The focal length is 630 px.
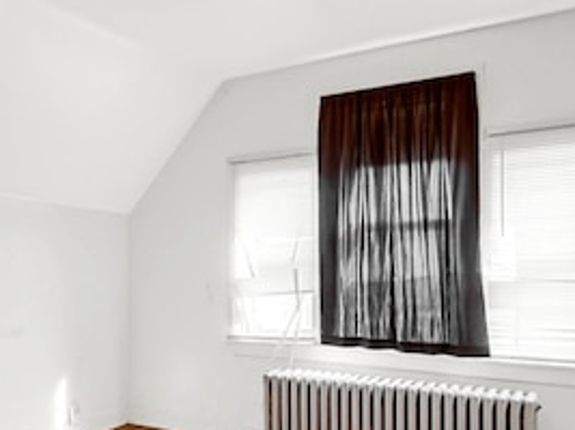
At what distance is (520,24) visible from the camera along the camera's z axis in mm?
4090

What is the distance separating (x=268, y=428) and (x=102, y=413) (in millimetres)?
1510

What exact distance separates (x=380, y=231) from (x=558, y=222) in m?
1.01

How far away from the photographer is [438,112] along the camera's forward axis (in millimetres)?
4163

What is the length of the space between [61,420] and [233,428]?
4.26 feet

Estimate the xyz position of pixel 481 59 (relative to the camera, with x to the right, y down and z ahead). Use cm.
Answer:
(113, -91, 415)

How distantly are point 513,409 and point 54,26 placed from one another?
328 cm

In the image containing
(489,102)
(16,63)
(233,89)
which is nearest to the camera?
(16,63)

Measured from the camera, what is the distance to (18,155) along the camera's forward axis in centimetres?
392

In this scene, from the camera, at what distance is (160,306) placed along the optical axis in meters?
5.04

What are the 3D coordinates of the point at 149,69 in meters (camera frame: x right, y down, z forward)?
(-0.95, -0.96, 4.29)

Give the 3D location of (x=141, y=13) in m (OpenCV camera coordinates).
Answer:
(-0.82, -1.09, 3.53)

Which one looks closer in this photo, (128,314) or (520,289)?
(520,289)

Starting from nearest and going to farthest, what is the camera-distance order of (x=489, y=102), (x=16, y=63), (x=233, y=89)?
1. (x=16, y=63)
2. (x=489, y=102)
3. (x=233, y=89)

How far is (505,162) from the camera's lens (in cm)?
405

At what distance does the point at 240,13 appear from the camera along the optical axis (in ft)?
12.0

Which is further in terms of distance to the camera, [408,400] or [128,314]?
[128,314]

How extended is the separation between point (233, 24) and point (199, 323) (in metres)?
2.25

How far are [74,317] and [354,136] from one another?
241 centimetres

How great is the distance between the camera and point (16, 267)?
411 cm

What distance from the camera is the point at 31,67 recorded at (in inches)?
141

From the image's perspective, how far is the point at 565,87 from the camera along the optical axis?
13.0 ft
